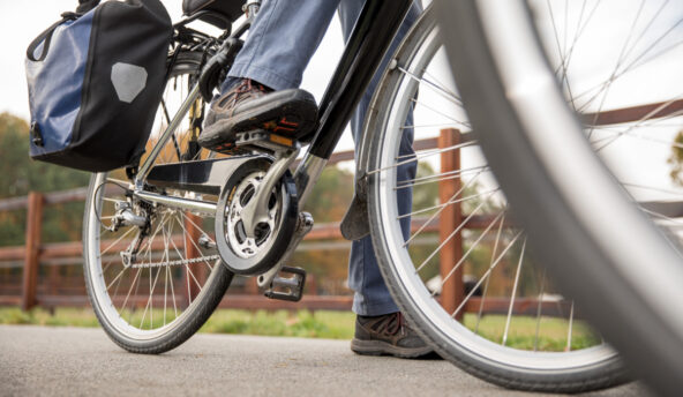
> How much distance separates the camera from the bicycle tire at 419,301? In metres, please. Answer in JSON.
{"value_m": 1.6}
> what depth is the bicycle chain at
In metres, please. Answer in JSON.
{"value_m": 2.1}
> What's the range from the camera to the dark sneaker at 257,114? In metres, please. Answer in JSON.
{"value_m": 1.6}
